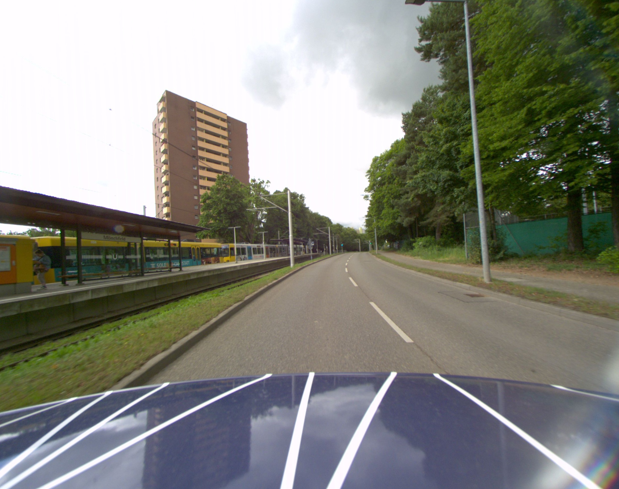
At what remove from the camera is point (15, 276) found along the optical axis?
8.54 meters

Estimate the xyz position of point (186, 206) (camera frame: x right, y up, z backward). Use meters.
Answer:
(-32.80, 10.02, -65.13)

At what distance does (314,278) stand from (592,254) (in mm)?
12351

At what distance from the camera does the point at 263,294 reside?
8920mm

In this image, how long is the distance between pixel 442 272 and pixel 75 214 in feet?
53.6

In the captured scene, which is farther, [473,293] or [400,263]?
[400,263]

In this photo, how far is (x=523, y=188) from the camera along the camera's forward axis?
921 centimetres

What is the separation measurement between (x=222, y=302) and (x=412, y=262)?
52.1ft

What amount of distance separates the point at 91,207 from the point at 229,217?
34.2 meters

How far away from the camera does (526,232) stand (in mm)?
13376

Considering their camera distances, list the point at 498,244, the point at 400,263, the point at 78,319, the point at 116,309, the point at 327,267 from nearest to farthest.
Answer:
the point at 78,319 < the point at 116,309 < the point at 498,244 < the point at 400,263 < the point at 327,267

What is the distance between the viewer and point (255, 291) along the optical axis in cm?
912

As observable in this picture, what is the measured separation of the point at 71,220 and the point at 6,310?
489cm

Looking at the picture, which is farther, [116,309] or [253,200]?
[253,200]

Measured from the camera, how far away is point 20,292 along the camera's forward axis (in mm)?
8618

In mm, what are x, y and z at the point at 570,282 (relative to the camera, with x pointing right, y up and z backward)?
(8329, -1227, -7613)

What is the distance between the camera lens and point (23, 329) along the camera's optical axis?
22.7ft

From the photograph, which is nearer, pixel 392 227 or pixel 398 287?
pixel 398 287

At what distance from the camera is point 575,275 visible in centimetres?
813

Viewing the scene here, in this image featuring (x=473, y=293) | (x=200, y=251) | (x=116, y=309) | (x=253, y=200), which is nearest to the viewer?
(x=473, y=293)

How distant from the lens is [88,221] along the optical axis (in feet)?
33.7

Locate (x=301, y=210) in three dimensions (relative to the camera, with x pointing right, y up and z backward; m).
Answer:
(-2.54, 10.72, -78.80)

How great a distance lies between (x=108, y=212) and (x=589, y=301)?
1590cm
